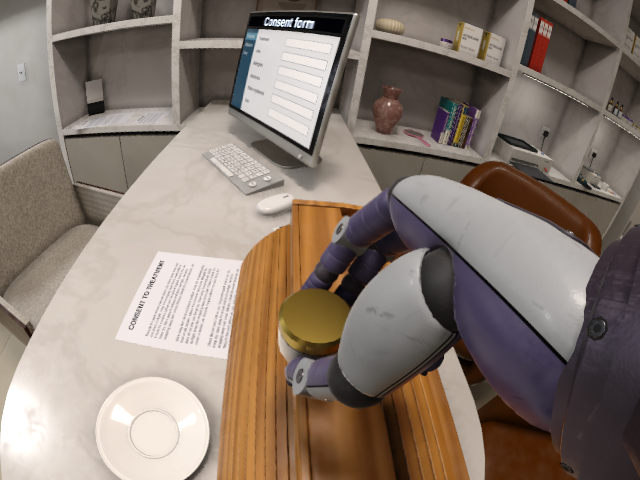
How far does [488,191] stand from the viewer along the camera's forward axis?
1.178 metres

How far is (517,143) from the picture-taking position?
1.573 metres

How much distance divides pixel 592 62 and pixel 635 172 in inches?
39.24

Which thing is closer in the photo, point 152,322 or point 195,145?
point 152,322

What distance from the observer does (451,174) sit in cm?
154.0

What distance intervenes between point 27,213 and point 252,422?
44.40 inches

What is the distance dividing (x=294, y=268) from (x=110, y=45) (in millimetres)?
1806

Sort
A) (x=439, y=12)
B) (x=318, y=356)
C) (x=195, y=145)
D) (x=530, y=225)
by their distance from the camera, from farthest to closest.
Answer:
(x=439, y=12), (x=195, y=145), (x=318, y=356), (x=530, y=225)

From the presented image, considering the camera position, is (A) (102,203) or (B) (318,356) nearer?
(B) (318,356)

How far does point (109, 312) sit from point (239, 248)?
0.903 feet

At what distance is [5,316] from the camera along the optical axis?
0.511 m

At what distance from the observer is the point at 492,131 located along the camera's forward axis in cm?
139.5

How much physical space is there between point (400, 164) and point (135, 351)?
1398 millimetres

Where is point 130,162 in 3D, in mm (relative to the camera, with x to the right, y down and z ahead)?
(-956, -391, 1364)

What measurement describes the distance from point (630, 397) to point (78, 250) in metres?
1.260

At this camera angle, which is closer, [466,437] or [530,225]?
[530,225]

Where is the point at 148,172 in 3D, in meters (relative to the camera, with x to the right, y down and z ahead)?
(-0.493, -0.194, 0.803)

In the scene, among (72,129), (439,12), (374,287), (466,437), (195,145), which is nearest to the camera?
(374,287)

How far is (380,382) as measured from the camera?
0.300ft

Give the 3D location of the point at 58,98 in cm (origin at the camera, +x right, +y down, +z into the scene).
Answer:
(-131.9, -71.4, 109.2)

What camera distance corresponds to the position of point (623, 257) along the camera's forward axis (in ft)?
0.123

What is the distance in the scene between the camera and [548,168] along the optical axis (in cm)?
153.3

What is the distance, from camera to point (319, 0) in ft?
4.058
